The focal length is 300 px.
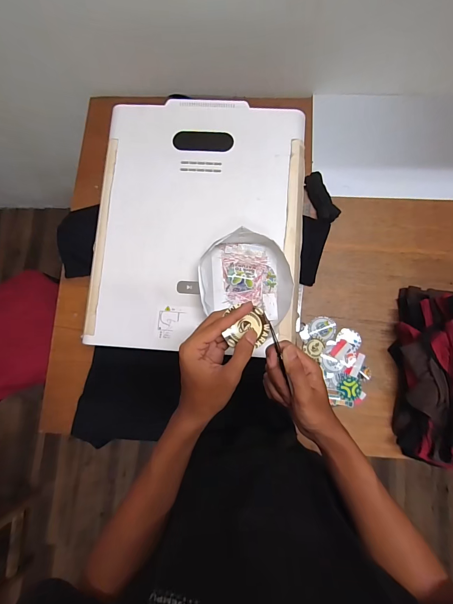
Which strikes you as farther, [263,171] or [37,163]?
[37,163]

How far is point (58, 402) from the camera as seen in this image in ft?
2.350

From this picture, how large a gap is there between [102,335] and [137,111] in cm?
46.7

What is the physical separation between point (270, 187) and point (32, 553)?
1847 millimetres

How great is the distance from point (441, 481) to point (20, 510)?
1.857m

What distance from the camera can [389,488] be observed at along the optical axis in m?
1.369

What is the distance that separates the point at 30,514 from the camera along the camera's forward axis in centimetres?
134.4

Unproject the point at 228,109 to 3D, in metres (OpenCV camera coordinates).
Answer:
(0.005, -0.397, 0.618)

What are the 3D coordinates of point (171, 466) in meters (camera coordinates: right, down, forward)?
(-0.064, 0.194, 0.350)

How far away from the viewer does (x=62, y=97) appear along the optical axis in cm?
175.2

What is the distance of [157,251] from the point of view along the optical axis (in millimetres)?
579

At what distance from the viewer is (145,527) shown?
1.134ft

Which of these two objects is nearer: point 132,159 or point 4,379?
point 132,159

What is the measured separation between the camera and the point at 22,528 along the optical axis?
1.287 meters

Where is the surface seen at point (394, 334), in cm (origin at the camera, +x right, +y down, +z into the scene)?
(39.0, 7.5, 69.0)

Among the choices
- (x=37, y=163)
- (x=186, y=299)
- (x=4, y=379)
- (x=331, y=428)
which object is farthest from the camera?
(x=37, y=163)

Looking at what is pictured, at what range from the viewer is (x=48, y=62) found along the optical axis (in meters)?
1.645

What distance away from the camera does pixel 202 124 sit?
2.013ft

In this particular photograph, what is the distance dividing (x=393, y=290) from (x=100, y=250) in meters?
0.663

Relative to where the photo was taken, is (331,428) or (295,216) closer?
(331,428)

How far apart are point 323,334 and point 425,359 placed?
0.663ft

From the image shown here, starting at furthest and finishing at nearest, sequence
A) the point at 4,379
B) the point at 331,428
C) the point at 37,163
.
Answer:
the point at 37,163
the point at 4,379
the point at 331,428

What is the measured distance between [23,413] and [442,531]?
2.023 meters
